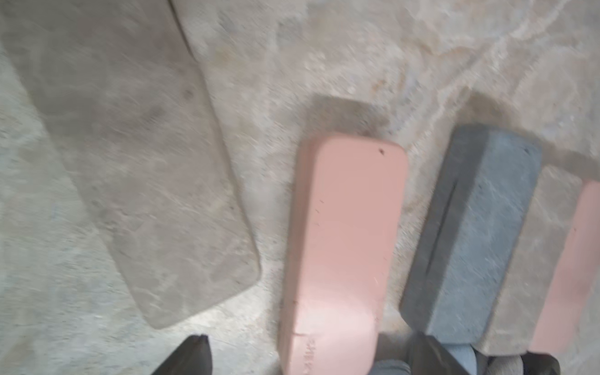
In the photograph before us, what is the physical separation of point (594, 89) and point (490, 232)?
187 millimetres

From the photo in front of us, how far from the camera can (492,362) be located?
0.937 ft

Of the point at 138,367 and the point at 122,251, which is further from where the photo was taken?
the point at 138,367

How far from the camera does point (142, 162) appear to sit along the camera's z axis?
146 mm

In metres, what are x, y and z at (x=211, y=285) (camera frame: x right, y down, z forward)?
(-0.048, 0.049, 0.170)

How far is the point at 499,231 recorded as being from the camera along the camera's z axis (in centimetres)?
24.0

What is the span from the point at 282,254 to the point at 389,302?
0.363 feet

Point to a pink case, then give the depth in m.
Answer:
[336,255], 0.193 m

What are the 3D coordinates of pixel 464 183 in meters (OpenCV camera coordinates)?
(0.126, -0.003, 0.229)

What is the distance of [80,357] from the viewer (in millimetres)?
190

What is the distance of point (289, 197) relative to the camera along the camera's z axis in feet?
0.688

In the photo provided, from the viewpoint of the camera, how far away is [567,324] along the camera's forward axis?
310 mm

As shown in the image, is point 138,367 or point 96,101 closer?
point 96,101

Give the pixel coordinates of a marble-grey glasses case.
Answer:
(124, 141)

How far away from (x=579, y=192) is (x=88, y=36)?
37.0cm

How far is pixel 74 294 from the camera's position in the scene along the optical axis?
0.594 ft

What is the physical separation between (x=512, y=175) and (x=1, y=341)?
0.341m

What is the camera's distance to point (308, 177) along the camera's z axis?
184 mm
